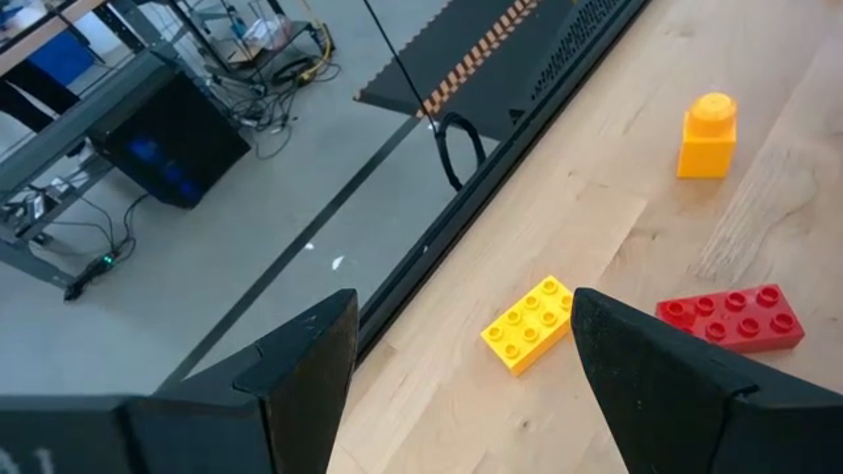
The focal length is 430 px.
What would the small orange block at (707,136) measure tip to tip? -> close to 2.4 inches
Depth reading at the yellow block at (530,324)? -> Estimated at 10.9 inches.
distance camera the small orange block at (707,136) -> About 11.2 inches from the camera.
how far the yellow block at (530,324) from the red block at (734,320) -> Straight line: 4.5 inches.
